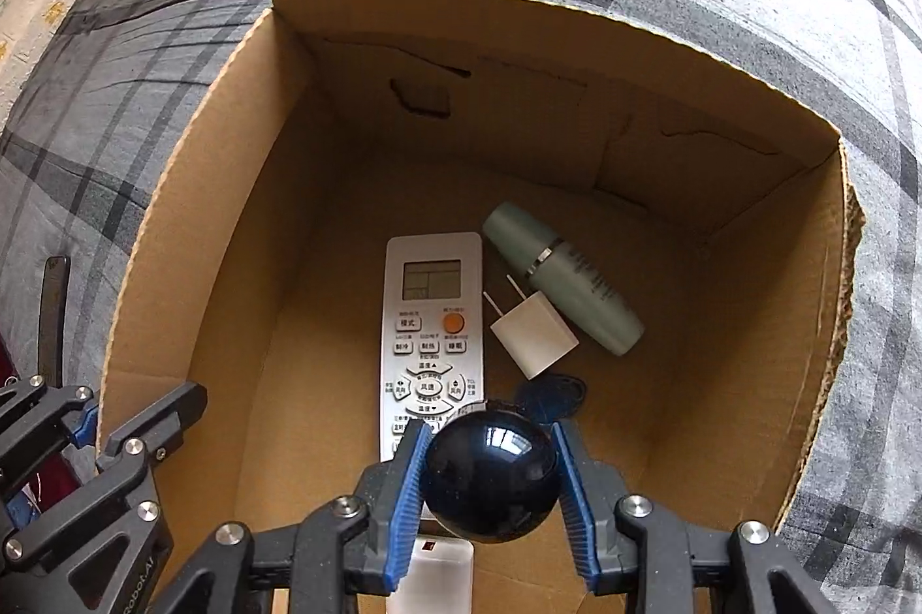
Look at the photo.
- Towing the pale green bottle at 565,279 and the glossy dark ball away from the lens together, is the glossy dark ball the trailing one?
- Yes.
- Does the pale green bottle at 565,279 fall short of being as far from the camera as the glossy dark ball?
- No.
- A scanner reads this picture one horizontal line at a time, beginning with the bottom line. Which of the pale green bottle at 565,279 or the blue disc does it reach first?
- The blue disc.
